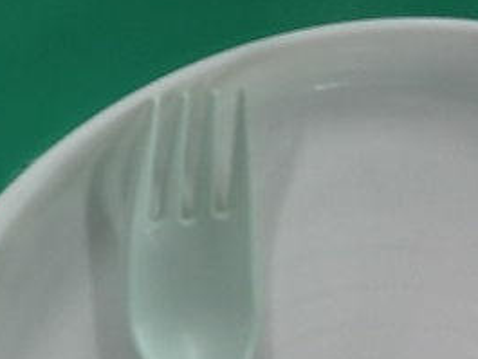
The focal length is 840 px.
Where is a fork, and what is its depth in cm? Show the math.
Position in the image: (195, 300)
Endpoints: (128, 317), (256, 313)
Size in the image = √((256 − 128)² + (317 − 313)²) = 128 px
Physical size ≈ 2.3 cm
Depth = focal length × physical size / size in the image = 840 × 2.3 / 128 = 15.1 cm
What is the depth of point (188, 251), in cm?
14.5
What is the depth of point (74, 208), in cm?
14.1
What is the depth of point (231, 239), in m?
0.15
